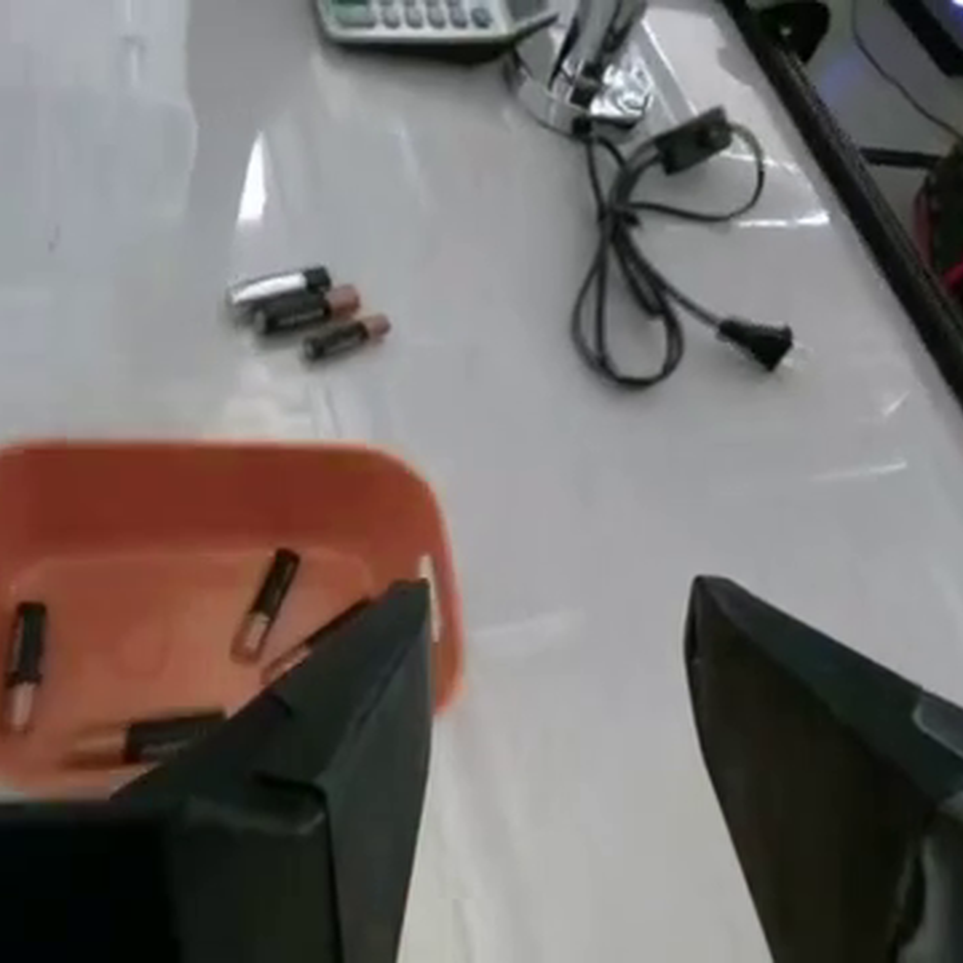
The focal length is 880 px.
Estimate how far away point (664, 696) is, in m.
0.357
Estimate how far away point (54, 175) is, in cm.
40.1
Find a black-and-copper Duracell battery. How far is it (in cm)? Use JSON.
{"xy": [22, 680], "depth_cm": 27.6}
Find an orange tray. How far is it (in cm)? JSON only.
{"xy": [124, 533], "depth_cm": 30.9}
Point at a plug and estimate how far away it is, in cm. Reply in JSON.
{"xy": [699, 137], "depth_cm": 53.9}
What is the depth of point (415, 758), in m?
0.088
